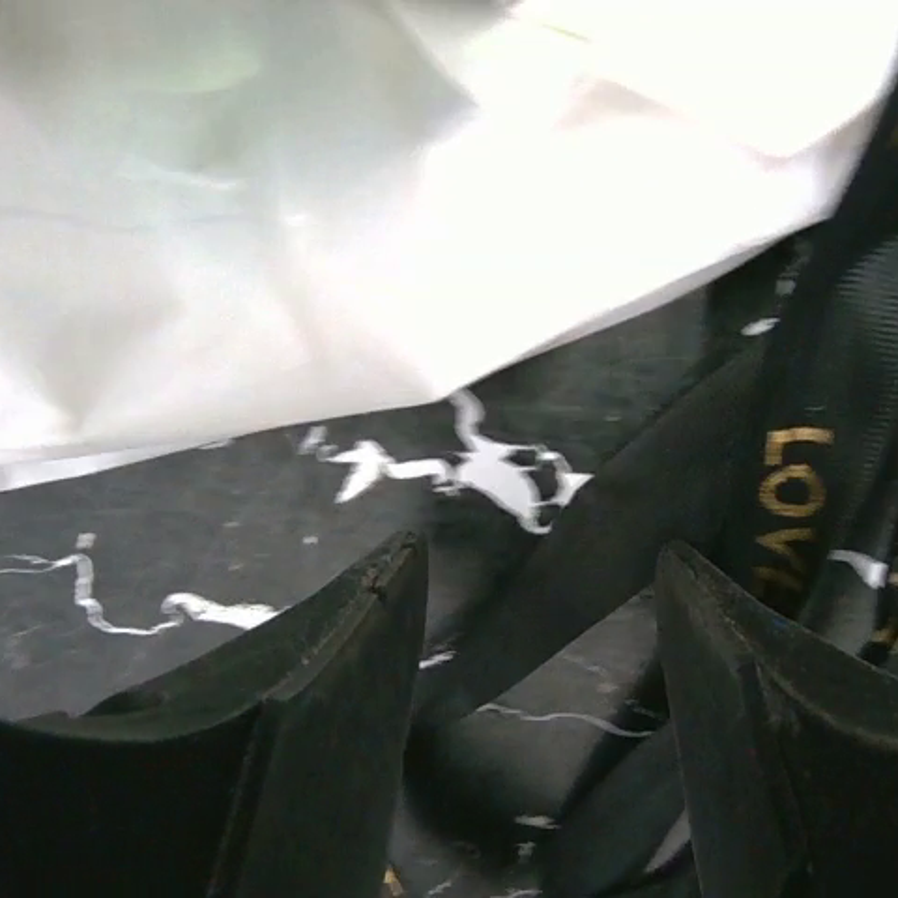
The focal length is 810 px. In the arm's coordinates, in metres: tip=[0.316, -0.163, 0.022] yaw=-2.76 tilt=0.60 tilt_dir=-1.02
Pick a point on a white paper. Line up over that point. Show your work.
White paper: pixel (259, 210)
Going straight down, the gripper lands at: (540, 542)
Gap right in the image ≈ -0.035 m
Gap up in the image ≈ 0.059 m
Image right, in the arm's axes = (cos(yaw), sin(yaw)) = (cos(-2.76), sin(-2.76)) = (-0.928, -0.372)
Image up, in the arm's axes = (-sin(yaw), cos(yaw)) = (0.372, -0.928)
Move = gap right × image right + gap up × image up = -0.035 × (-0.928, -0.372) + 0.059 × (0.372, -0.928) = (0.054, -0.042) m
Goal = tip + move = (0.316, -0.163) + (0.054, -0.042) = (0.370, -0.205) m
Length of the move = √(0.054² + (-0.042)²) = 0.068 m
Already lined up (within 0.02 m)? 0.068 ≥ 0.02, so no
